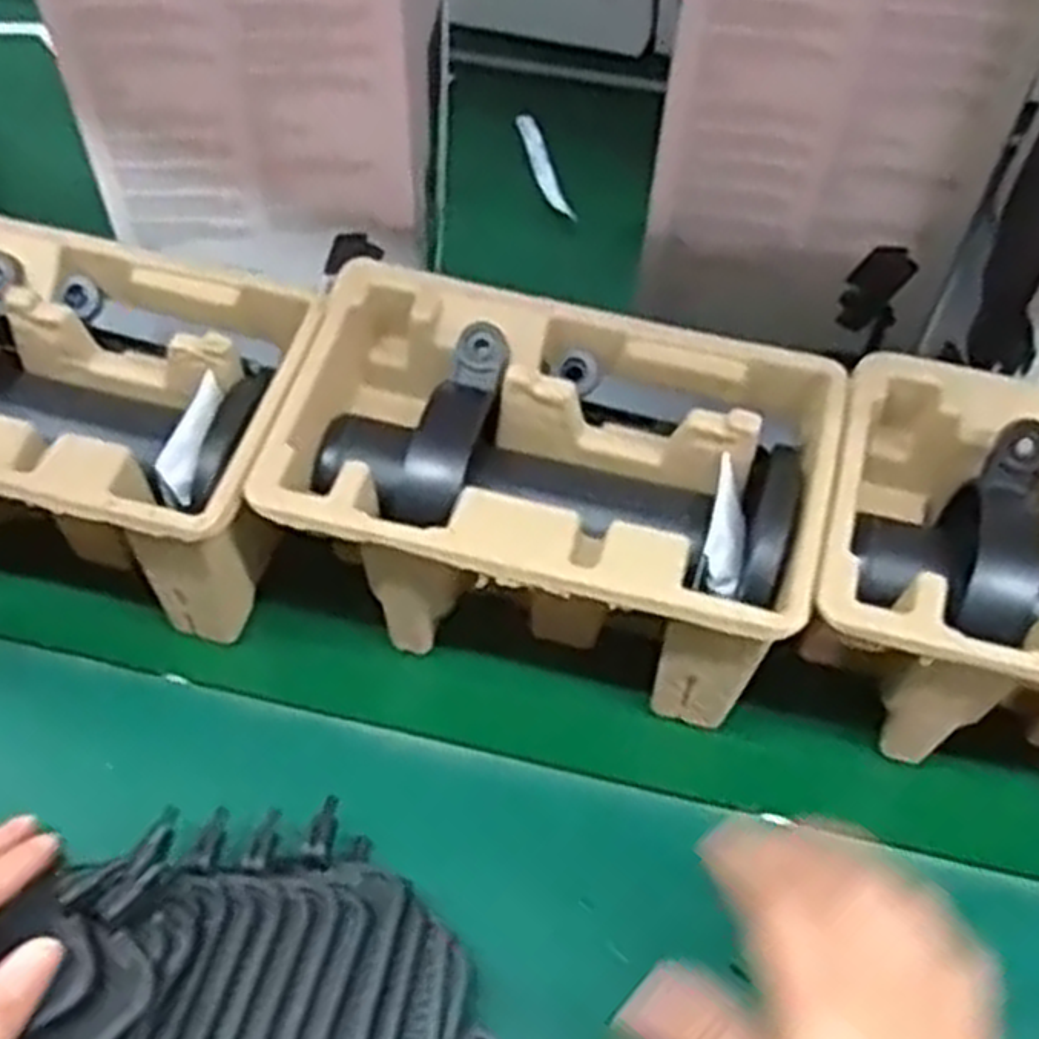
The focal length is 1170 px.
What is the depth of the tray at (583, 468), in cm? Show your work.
Edges: (265, 438), (822, 555)
True span ≈ 25.7 cm
Span in pixels = sqrt((822 - 265)^2 + (555 - 438)^2) = 569 px
Depth = focal length * true span / span in pixels = 1170 * 25.7 / 569 = 52.8 cm
